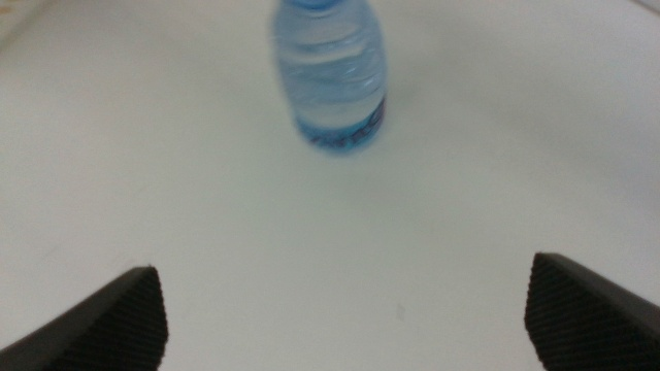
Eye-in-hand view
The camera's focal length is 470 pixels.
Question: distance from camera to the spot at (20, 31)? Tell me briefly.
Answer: It's 16 inches away.

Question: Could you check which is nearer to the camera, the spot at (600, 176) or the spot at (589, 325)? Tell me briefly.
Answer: The spot at (589, 325) is nearer the lens.

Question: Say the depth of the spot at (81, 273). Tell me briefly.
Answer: Roughly 13 inches from the viewpoint.

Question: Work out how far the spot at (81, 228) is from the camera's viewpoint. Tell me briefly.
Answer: Depth: 14 inches.

